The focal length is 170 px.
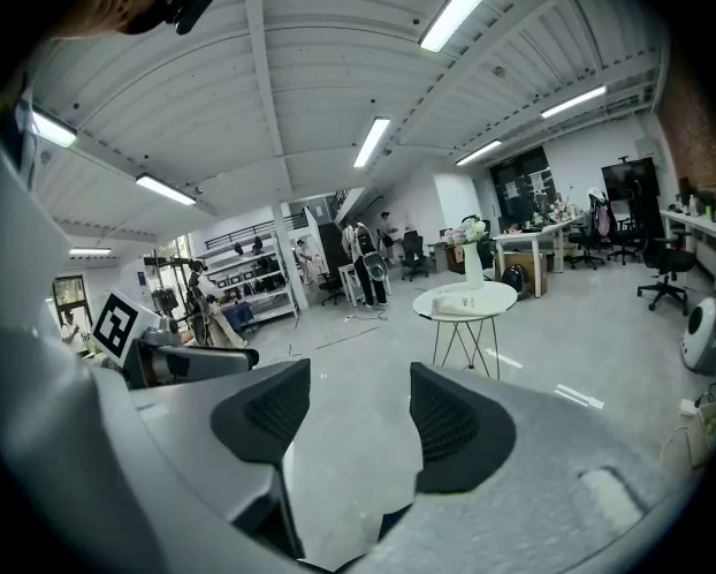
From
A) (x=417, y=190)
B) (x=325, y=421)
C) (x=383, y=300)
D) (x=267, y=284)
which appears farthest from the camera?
(x=417, y=190)

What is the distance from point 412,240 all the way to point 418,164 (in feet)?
6.800

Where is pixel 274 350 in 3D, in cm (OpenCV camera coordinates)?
(-111.1, 86.5, 214.9)

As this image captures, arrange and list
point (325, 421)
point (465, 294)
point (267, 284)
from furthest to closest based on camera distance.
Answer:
point (267, 284) > point (325, 421) > point (465, 294)

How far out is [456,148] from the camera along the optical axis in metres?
3.012

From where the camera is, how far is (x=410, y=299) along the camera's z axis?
2.802 metres

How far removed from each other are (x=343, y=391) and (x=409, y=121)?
3.496 meters

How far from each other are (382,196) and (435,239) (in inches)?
92.87

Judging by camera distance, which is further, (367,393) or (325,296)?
(325,296)

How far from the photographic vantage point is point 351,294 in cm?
313.2

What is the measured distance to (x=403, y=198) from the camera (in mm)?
4604

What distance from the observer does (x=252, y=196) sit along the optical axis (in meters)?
3.230

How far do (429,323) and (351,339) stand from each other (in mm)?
926

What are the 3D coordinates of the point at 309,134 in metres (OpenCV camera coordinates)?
(-0.702, -2.161, 1.921)

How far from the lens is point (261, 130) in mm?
1545

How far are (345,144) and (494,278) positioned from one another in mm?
3239

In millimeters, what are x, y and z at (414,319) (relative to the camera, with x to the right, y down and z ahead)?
(702, 409, 2087)

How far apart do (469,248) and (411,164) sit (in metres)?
4.118

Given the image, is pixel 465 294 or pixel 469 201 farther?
pixel 469 201

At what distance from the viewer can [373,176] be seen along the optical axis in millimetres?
3722

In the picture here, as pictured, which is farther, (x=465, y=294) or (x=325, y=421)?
(x=325, y=421)

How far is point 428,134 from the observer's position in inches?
95.54

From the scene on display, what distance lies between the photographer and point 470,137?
2572 millimetres
